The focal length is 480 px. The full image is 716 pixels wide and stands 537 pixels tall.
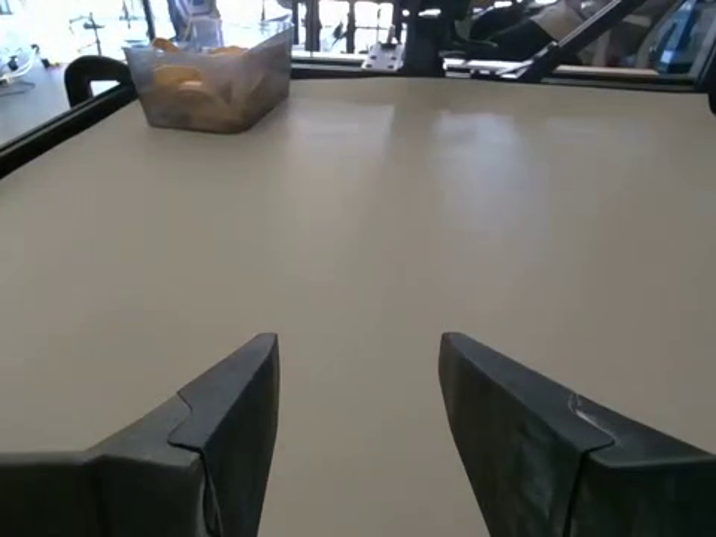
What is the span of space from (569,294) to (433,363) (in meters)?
0.11

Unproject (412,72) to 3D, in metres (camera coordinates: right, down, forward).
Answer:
(0.074, -0.275, 0.687)

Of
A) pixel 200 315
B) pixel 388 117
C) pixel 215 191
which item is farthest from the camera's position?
pixel 388 117

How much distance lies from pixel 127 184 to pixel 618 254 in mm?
402

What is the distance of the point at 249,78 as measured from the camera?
1.694 feet

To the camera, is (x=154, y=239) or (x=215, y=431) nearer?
(x=215, y=431)

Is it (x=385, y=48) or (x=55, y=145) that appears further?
(x=385, y=48)

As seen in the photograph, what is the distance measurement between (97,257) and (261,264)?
117mm

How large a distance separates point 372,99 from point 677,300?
0.43 m

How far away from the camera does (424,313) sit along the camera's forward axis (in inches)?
11.72

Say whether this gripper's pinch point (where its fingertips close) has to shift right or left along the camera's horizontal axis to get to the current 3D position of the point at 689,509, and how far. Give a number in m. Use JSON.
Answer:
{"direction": "right", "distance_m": 0.030}

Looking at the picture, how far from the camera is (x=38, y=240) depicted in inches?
13.32

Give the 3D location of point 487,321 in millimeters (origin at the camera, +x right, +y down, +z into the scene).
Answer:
(76, 32, 296)

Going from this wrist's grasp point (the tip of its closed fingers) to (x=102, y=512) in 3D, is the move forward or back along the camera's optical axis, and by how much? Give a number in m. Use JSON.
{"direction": "back", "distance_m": 0.075}

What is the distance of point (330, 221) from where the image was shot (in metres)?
0.38

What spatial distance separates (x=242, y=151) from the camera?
1.591 ft

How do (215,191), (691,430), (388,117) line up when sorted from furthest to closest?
1. (388,117)
2. (215,191)
3. (691,430)

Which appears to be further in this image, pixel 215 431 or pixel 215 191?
pixel 215 191

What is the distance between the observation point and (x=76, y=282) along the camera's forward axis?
301mm

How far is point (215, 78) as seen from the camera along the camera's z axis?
488mm

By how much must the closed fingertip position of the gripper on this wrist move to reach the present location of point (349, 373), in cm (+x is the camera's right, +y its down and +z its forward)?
(-0.5, 3.5, 14.6)

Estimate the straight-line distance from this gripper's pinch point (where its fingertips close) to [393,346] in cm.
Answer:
16.6

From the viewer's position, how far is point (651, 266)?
0.35m

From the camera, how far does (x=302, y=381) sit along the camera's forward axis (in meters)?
0.25

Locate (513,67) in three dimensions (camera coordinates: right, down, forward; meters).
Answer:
(0.215, -0.279, 0.693)

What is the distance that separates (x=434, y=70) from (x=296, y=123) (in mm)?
246

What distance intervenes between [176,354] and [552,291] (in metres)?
0.24
